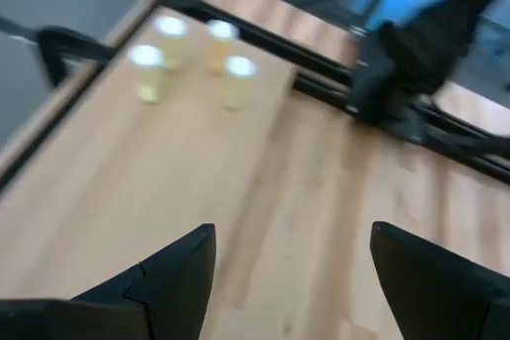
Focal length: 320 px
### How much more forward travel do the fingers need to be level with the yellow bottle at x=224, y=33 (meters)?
Roughly 0.283m.

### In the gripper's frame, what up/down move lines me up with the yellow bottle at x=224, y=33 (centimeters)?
Shift 8.8cm up.

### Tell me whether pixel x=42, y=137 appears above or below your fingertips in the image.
Pixel x=42, y=137 appears above the fingertips in the image.

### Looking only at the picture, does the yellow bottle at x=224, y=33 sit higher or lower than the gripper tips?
In the picture, the yellow bottle at x=224, y=33 appears higher than the gripper tips.

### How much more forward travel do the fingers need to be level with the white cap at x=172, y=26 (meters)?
Roughly 0.268m.

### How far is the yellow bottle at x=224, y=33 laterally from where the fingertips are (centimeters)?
My estimate is 5.4cm to the left.

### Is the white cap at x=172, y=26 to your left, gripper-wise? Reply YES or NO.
YES

